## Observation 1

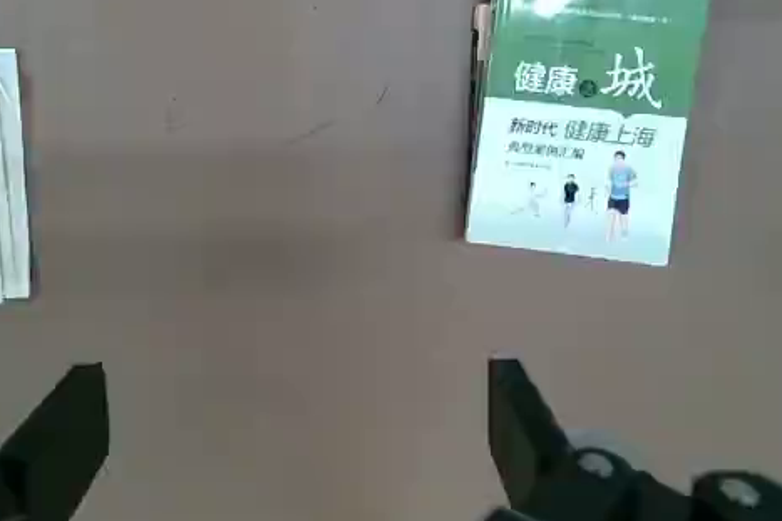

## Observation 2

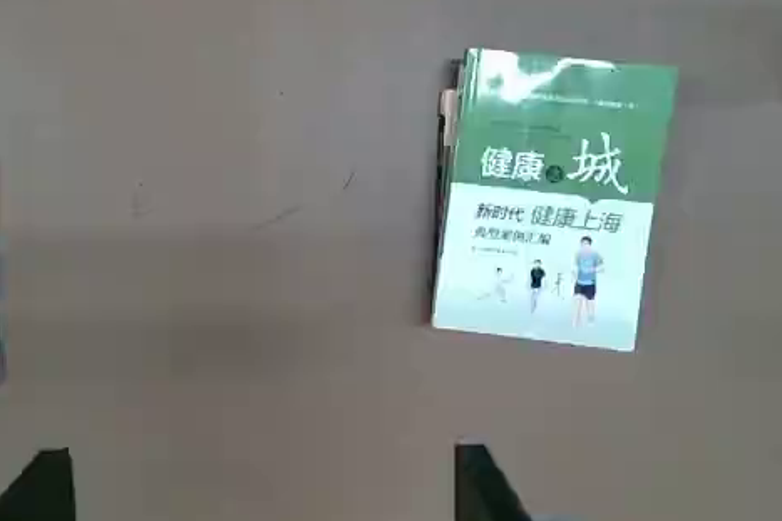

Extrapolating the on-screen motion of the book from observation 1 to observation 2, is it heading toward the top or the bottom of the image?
the bottom
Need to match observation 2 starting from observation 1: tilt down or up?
up
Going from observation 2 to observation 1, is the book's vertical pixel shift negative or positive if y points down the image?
negative
